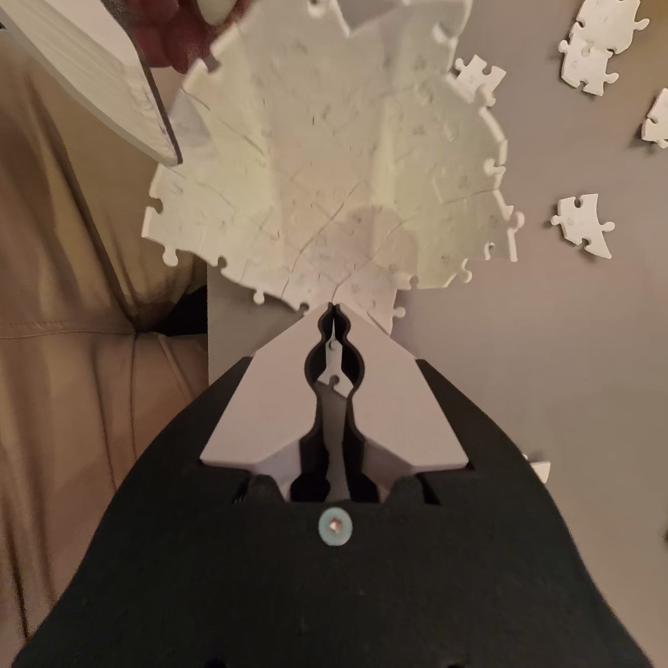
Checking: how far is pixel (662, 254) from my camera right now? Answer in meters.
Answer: 0.168 m
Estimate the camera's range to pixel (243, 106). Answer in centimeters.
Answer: 9.5 cm
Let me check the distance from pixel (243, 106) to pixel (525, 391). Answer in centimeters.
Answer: 18.8 cm
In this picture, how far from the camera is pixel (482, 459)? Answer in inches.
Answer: 2.6 in
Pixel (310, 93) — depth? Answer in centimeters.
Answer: 9.6 cm
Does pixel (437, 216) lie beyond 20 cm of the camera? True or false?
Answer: False
